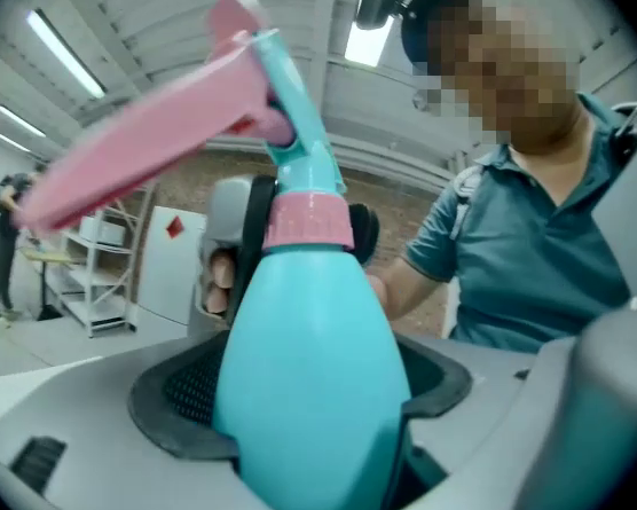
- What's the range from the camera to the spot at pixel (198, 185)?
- Approx. 169.1 cm
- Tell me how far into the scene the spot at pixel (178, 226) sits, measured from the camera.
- Approx. 106.2 cm
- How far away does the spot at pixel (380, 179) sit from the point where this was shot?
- Approx. 192.1 cm
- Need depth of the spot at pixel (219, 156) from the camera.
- Approx. 174.0 cm
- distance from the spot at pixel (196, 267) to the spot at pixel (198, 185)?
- Approx. 124.0 cm
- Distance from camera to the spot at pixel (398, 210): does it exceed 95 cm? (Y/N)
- Y
